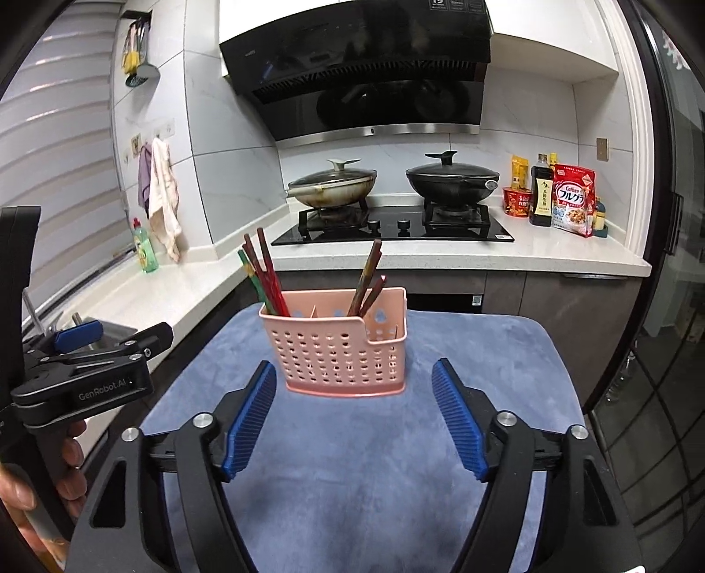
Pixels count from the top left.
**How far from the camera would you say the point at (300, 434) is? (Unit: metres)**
0.331 m

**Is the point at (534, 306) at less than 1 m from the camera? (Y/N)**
Y

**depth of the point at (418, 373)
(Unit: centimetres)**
40.8 cm

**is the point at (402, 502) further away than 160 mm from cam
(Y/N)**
Y

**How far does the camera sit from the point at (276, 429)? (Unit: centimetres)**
33.9 cm

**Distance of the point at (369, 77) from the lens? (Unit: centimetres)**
74.6 cm

